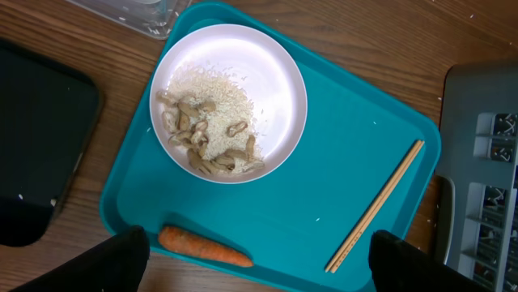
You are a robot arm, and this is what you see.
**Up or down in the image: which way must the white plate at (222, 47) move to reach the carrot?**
down

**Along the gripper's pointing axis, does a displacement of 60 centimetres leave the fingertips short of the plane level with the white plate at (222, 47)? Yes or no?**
no

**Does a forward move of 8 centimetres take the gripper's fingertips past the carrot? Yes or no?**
no

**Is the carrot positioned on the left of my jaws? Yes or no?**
yes

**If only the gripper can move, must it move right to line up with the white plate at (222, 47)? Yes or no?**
no

